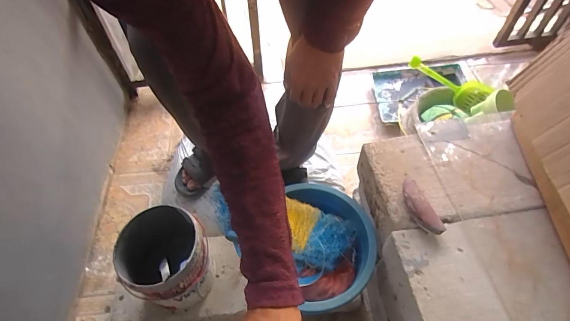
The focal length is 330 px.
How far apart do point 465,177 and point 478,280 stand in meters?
0.194

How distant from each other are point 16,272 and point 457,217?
0.913 meters

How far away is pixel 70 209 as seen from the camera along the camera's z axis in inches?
35.84

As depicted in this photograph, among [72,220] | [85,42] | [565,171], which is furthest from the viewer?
[85,42]

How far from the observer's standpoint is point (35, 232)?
78.0cm

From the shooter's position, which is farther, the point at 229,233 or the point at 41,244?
the point at 41,244

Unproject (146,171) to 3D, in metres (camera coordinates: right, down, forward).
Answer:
(-0.483, 0.040, 1.150)

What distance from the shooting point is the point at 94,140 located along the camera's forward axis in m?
1.073

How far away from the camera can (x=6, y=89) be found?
0.719m

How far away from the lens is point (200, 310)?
78.1 centimetres

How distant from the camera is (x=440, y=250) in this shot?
54.9 centimetres

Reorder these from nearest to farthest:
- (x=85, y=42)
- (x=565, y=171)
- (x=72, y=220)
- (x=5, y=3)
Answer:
(x=565, y=171)
(x=5, y=3)
(x=72, y=220)
(x=85, y=42)

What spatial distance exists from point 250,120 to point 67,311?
33.59 inches

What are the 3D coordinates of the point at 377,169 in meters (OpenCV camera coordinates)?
(0.182, 0.017, 0.647)

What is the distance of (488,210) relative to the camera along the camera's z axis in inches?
23.27

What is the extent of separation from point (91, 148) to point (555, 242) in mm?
1197

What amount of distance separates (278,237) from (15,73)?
2.588ft

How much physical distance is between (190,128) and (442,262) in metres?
0.578

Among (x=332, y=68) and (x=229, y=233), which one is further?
(x=229, y=233)

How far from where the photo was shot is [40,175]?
799mm

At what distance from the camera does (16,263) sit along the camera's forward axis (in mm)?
717

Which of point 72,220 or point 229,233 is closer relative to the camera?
point 229,233

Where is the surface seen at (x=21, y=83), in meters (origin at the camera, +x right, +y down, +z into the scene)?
(-0.616, -0.180, 0.768)
